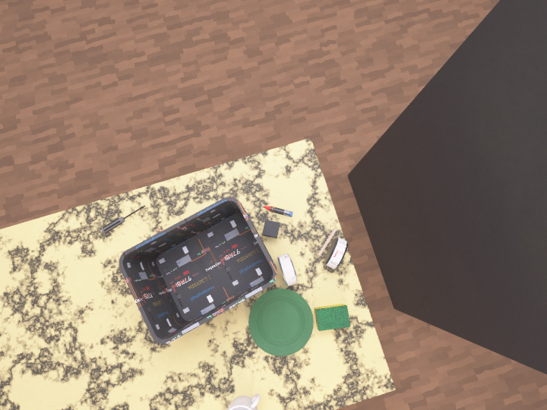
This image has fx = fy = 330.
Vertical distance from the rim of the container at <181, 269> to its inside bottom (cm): 21
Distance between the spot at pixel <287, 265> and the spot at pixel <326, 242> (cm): 15
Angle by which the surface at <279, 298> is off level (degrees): 23
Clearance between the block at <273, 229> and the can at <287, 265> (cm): 5
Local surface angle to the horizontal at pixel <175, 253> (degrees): 0
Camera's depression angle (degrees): 81
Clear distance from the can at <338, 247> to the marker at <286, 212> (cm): 14
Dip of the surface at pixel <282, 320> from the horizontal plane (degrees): 0
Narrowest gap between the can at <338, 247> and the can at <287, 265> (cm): 9
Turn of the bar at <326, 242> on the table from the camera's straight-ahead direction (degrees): 35
